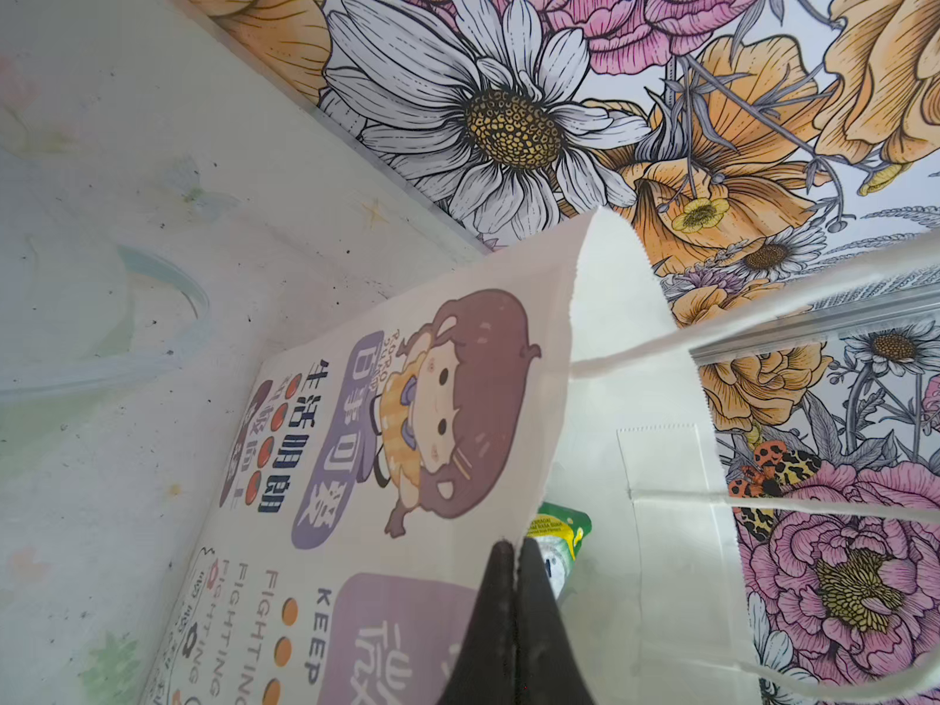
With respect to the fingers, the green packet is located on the right.
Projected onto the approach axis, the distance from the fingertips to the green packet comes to 84 mm.
